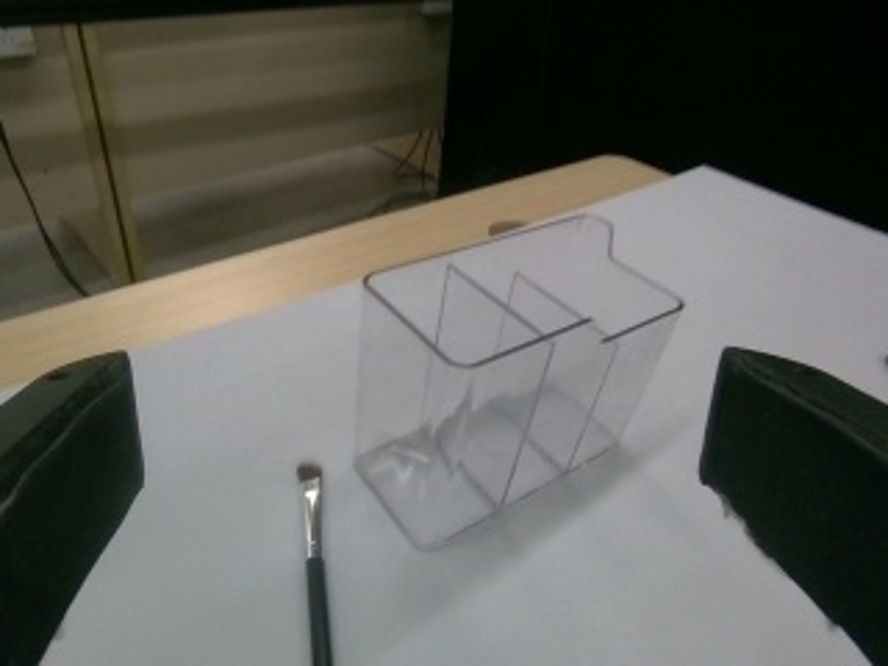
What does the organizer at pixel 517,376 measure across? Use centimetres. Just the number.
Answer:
14.3
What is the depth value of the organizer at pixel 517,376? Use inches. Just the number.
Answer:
8.0
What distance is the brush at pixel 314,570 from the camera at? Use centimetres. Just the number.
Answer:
23.3
